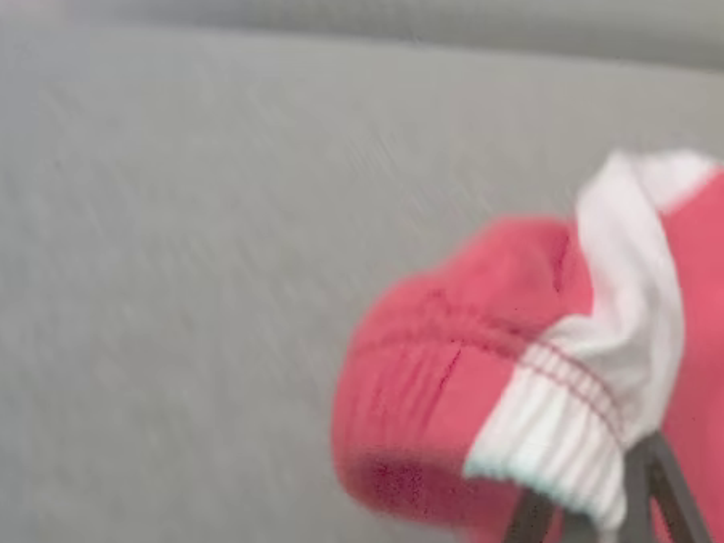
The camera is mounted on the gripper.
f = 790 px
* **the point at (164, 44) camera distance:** 0.356 m
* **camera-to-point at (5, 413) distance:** 0.206 m
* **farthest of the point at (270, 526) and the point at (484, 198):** the point at (484, 198)
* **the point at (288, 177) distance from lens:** 0.288 m
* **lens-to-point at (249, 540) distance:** 0.185 m
